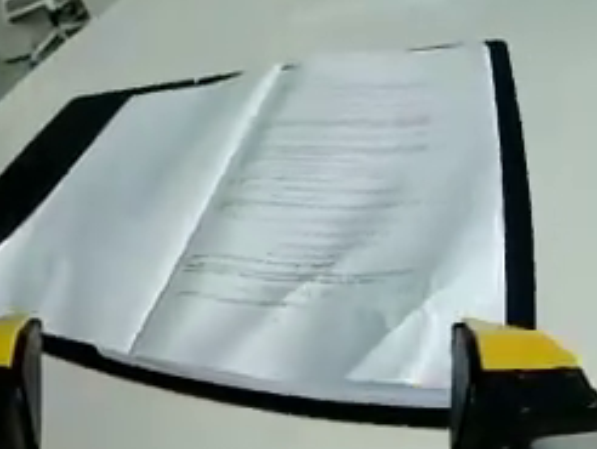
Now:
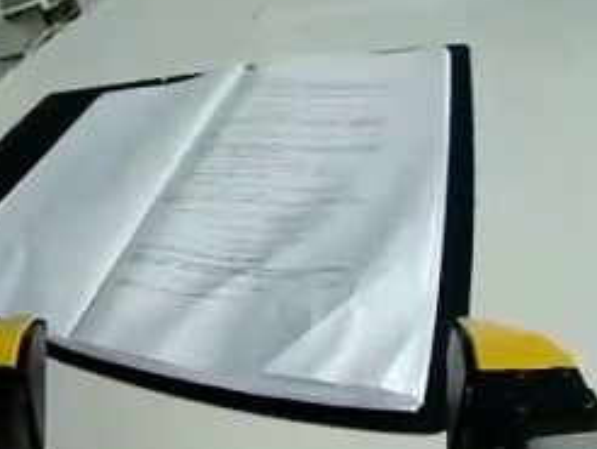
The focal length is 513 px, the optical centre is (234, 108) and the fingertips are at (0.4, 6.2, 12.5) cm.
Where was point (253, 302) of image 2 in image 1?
[325, 308]
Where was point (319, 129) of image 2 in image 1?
[367, 130]
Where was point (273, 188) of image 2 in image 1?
[328, 191]
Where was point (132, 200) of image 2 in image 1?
[181, 207]
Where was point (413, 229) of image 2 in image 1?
[478, 230]
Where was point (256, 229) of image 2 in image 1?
[317, 234]
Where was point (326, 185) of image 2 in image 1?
[382, 187]
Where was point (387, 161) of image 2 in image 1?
[440, 161]
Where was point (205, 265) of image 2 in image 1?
[268, 273]
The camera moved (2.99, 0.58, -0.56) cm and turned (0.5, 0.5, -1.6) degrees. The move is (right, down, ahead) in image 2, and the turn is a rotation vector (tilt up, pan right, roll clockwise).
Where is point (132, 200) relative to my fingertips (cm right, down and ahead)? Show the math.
Same point in image 1: (181, 207)
Lens distortion: small
With the camera's turn undone = (181, 207) rotated by (-0.5, -0.5, 1.6) degrees = (174, 210)
Shift in x = 174 - 132 = 42 px
Pixels from centre = 174 - 234 = -60 px
Depth = (focal length * move right - pixels from centre * move ahead) / shift = (513 * 2.99 - (-60) * (-0.56)) / 42 = (1533.87 - 33.6) / 42 = 1500.27 / 42 = 35.7 cm
Right of the camera: about -7.3 cm
Down from the camera: about 6.6 cm
Offset = (right, down, depth) - fingertips = (-7.3, 6.6, 35.7) - (0.4, 6.2, 12.5) = (-7.7, 0.4, 23.2) cm
Between the fingers? no
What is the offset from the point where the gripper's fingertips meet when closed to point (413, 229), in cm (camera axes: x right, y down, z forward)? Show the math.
Same point in image 1: (478, 230)
Lens distortion: too large to triangulate
Estimated depth: about 24.3 cm
Right of the camera: about 9.1 cm
Down from the camera: about 6.1 cm
Offset = (right, down, depth) - fingertips = (9.1, 6.1, 24.3) - (0.4, 6.2, 12.5) = (8.7, -0.1, 11.8) cm
Between the fingers? no
